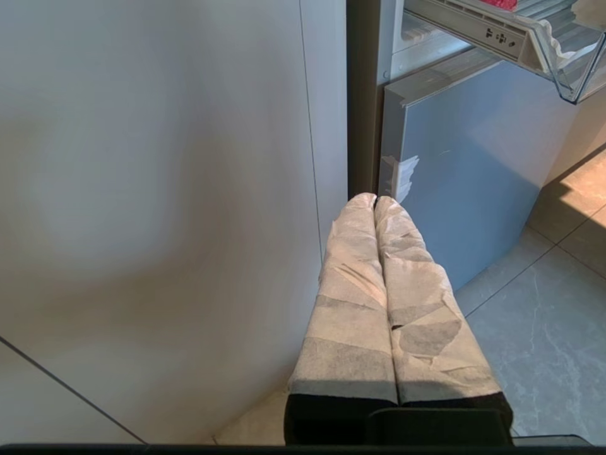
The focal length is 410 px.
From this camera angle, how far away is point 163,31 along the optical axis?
40.7 cm

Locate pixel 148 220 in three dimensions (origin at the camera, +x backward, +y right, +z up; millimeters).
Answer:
(-533, -192, 9)

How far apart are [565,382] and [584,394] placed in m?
0.050

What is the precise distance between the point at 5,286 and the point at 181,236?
195mm

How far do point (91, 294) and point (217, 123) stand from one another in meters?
0.272

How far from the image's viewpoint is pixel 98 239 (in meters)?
0.509

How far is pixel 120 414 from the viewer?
0.752m

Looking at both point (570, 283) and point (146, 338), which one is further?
point (570, 283)

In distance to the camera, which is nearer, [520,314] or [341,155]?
[341,155]

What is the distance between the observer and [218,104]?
1.610 feet

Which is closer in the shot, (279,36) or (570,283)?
(279,36)

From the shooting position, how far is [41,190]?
1.432 ft

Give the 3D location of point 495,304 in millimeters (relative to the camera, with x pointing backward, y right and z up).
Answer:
(-1204, 574, -230)

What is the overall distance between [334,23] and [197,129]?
8.39 inches

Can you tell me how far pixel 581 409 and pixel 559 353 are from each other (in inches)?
5.81

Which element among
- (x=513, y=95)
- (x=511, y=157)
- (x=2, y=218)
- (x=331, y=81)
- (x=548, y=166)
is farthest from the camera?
(x=548, y=166)

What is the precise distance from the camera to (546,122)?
860mm

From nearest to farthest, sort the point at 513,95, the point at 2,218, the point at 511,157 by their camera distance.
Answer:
the point at 2,218 < the point at 513,95 < the point at 511,157

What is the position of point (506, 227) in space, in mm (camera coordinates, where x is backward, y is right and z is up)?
(-1126, 567, 2)

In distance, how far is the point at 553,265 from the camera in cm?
127.3

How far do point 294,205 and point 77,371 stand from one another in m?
0.397

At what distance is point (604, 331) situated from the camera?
1.123m

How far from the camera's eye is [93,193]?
0.469m
